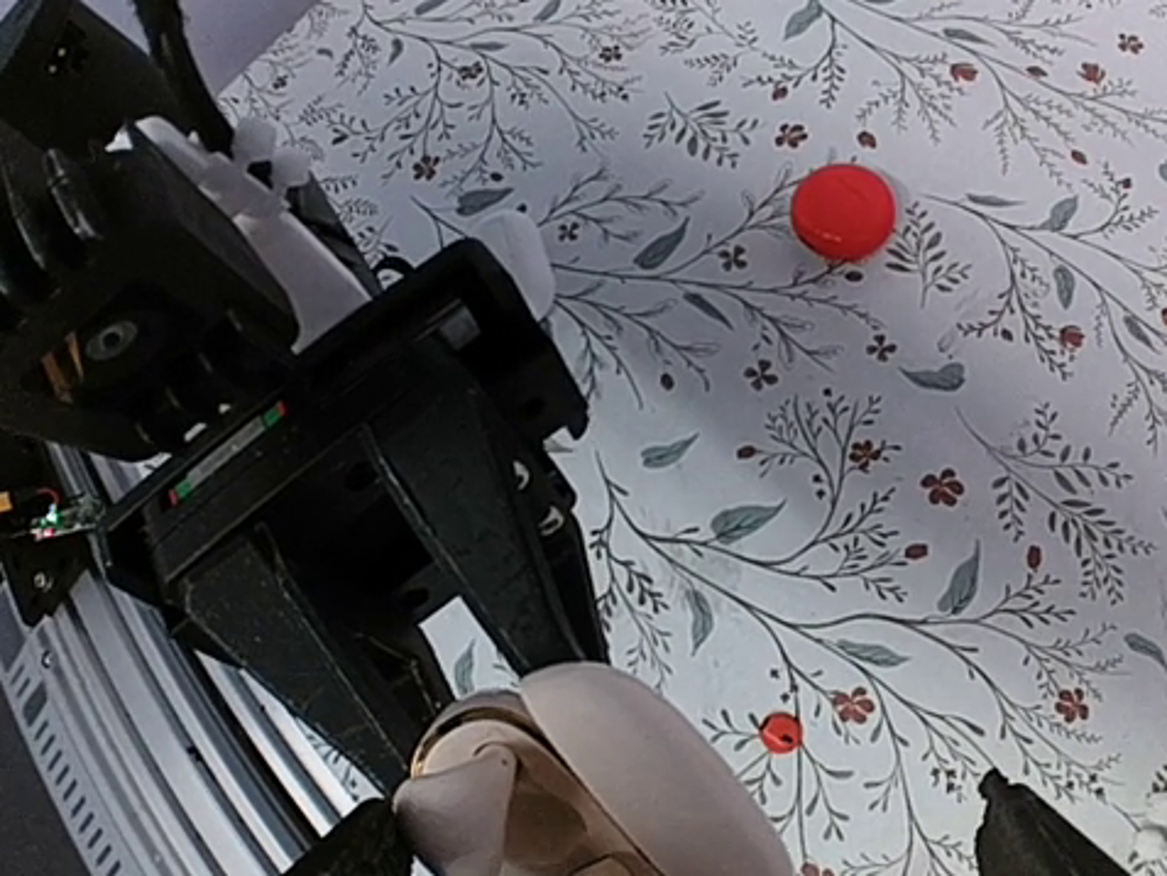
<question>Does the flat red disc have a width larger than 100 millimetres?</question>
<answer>No</answer>
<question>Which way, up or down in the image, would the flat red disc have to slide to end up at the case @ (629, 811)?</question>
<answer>Down</answer>
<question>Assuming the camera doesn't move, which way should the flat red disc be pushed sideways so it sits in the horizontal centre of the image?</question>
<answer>Left</answer>
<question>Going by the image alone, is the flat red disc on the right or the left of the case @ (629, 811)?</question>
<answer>Right</answer>
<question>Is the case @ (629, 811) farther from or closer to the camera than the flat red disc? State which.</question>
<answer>Closer</answer>
